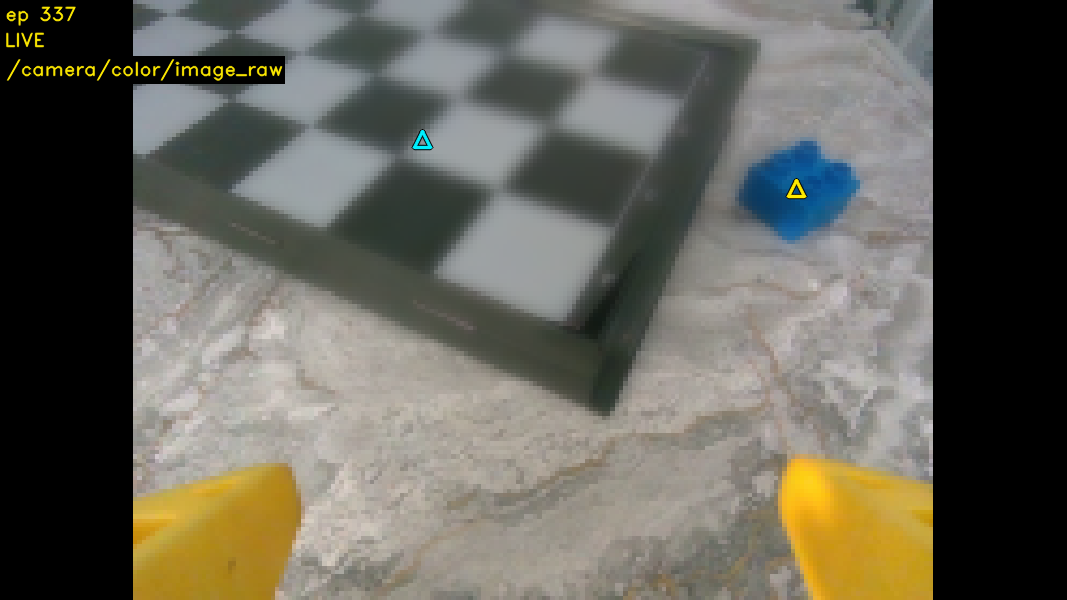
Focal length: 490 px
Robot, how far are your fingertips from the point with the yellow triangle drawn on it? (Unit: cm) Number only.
16.9
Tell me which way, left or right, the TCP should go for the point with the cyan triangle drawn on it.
left
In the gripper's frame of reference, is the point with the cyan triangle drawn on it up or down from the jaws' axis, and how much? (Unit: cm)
4.9 up
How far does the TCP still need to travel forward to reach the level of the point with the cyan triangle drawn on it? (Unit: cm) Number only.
11.5
